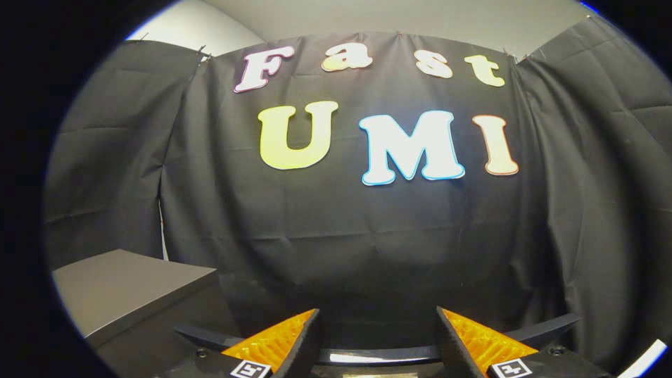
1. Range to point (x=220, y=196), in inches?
It's 34.0 inches away.
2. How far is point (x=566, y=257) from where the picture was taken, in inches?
Roughly 17.7 inches from the viewpoint.
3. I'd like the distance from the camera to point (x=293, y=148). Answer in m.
Around 0.875 meters.
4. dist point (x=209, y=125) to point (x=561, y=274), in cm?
Somewhere around 155.5 centimeters.
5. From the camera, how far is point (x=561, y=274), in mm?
That's 442 millimeters.
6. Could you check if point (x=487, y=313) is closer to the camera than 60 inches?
yes
